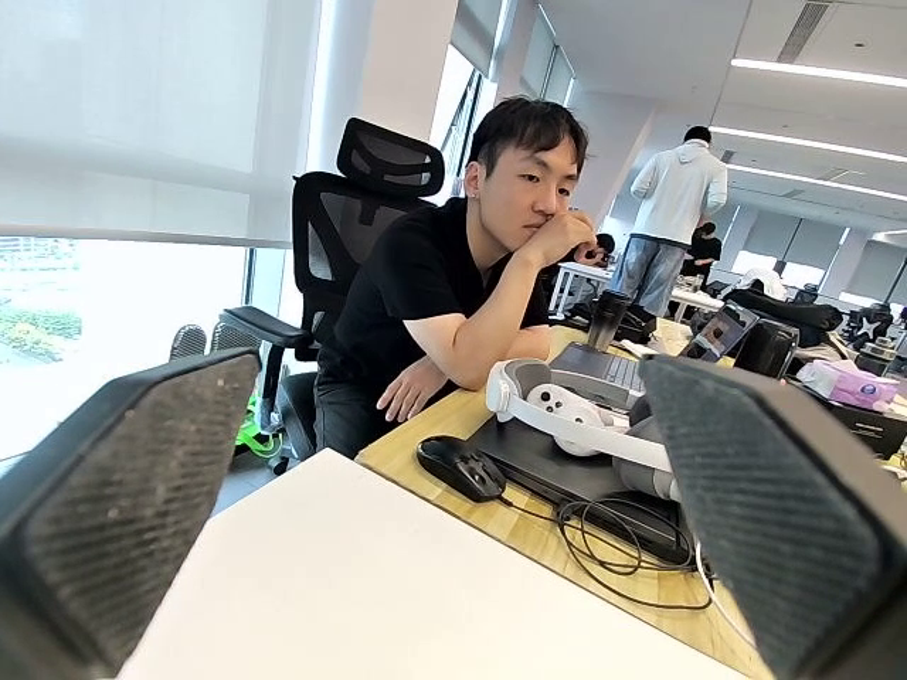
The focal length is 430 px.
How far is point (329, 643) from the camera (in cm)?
27.2
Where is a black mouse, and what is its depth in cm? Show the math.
Pixel: (458, 463)
Edge pixels: (423, 441), (502, 493)
Apparent span = √((502 − 423)² + (493 − 441)²) = 95 px
True span ≈ 10.5 cm
Distance from the camera = focal length × true span / apparent span = 430 × 10.5 / 95 = 47.5 cm
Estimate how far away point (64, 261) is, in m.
1.125
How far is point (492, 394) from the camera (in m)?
0.544
